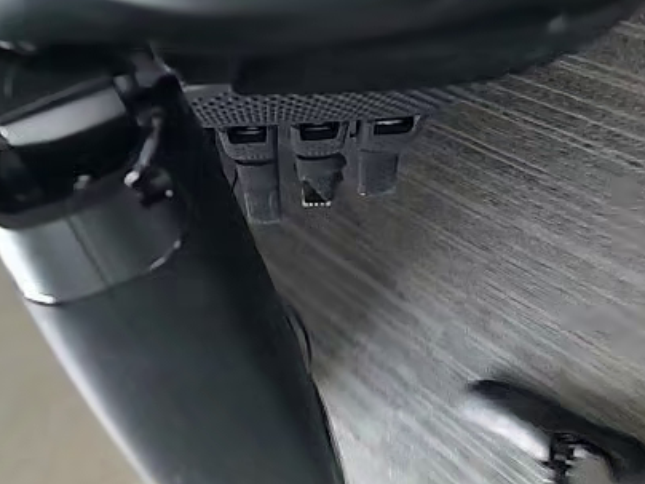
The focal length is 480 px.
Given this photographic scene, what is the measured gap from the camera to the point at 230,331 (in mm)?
71

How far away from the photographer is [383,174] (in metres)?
0.156

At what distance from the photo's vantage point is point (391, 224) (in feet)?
2.360

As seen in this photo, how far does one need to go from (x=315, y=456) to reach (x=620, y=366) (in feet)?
1.960

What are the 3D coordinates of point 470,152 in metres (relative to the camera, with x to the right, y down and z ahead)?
(0.183, -0.113, 0.642)

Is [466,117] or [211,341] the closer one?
[211,341]

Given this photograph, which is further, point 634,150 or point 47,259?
point 634,150

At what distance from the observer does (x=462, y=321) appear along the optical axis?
0.681 metres

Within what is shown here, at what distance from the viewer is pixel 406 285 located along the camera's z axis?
71.9cm

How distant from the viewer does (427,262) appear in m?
0.698

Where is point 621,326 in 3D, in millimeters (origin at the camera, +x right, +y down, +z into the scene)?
(321, 93, 576)

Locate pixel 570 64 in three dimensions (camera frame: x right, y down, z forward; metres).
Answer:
(0.266, -0.193, 0.569)

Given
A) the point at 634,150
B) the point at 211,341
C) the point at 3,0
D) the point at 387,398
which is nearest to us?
the point at 3,0

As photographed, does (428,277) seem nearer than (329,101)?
No

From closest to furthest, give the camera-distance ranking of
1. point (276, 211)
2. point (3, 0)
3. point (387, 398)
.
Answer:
point (3, 0), point (276, 211), point (387, 398)

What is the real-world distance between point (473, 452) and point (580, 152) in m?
0.410

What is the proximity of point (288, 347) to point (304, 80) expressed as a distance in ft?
0.142

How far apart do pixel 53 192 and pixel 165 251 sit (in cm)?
1.7

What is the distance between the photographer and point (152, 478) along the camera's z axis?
3.17 inches

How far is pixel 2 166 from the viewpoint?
6.0 centimetres

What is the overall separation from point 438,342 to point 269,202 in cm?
58.9

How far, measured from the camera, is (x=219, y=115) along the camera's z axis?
3.18 inches
